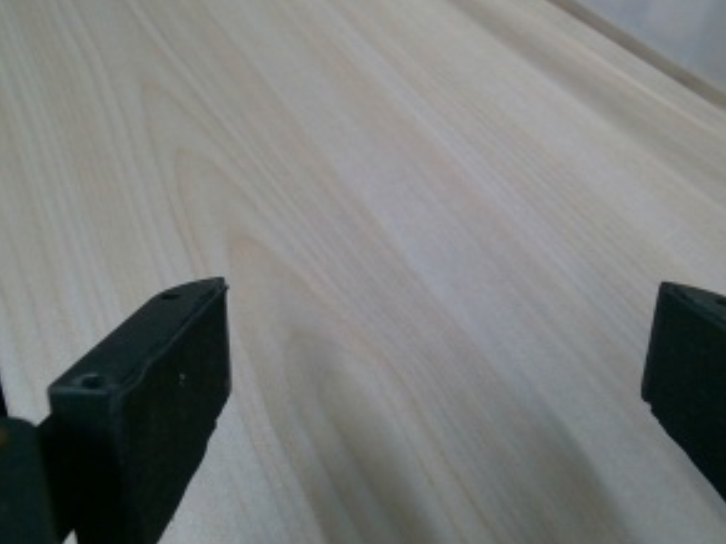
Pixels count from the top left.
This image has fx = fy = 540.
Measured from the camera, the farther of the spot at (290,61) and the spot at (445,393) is the spot at (290,61).
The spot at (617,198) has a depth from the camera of 15.3 cm.
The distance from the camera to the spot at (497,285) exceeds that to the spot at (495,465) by 2.3 cm.
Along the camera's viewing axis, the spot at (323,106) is 18.4 cm out.
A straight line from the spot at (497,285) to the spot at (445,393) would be 3.3 cm long.
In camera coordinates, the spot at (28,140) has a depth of 18.9 cm.
